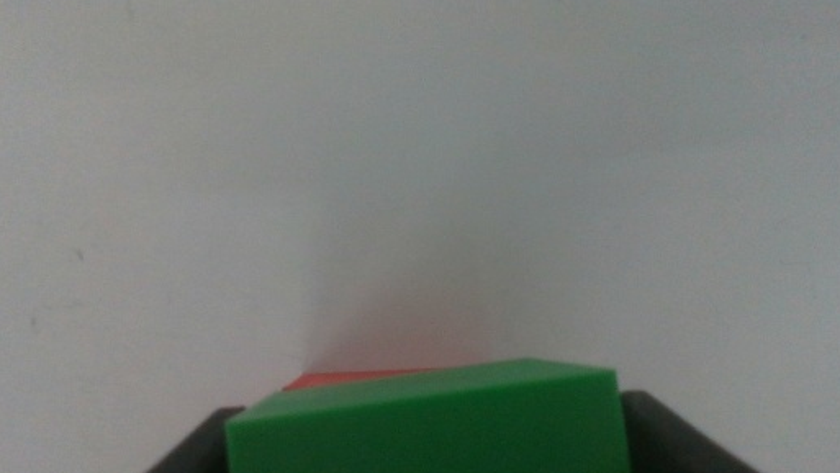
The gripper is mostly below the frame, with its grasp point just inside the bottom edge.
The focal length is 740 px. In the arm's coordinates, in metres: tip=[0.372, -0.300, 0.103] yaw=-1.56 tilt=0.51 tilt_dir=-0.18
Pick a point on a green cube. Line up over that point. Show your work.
Green cube: pixel (444, 465)
Spot straight below the gripper: (448, 450)
Offset right in the image ≈ -0.003 m
Offset up in the image ≈ 0.000 m
Image right, in the arm's axes = (cos(yaw), sin(yaw)) = (cos(-1.56), sin(-1.56)) = (0.011, -1.000)
Image up, in the arm's axes = (-sin(yaw), cos(yaw)) = (1.000, 0.011)
Move = offset right × image right + offset up × image up = -0.003 × (0.011, -1.000) + 0.000 × (1.000, 0.011) = (0.000, 0.003) m
Goal = tip + move = (0.372, -0.300) + (0.000, 0.003) = (0.372, -0.297) m
Length of the move = √(0.000² + 0.003²) = 0.003 m
Already lined up (within 0.02 m)? 0.003 < 0.02, so yes
